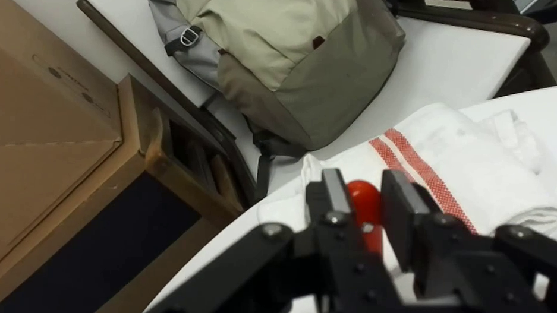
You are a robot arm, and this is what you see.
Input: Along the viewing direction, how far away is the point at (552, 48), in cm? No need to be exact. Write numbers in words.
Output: One hundred twenty-seven centimetres.
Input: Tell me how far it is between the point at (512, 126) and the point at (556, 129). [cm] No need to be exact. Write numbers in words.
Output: Four centimetres.
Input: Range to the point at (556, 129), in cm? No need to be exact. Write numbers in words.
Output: Thirty-two centimetres.
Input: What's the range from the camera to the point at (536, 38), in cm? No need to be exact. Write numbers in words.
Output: Fifty-eight centimetres.
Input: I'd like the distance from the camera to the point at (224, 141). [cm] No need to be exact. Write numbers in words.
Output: Eighty-nine centimetres.
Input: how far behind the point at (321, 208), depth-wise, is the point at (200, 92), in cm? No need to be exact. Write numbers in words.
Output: Eighty-one centimetres.
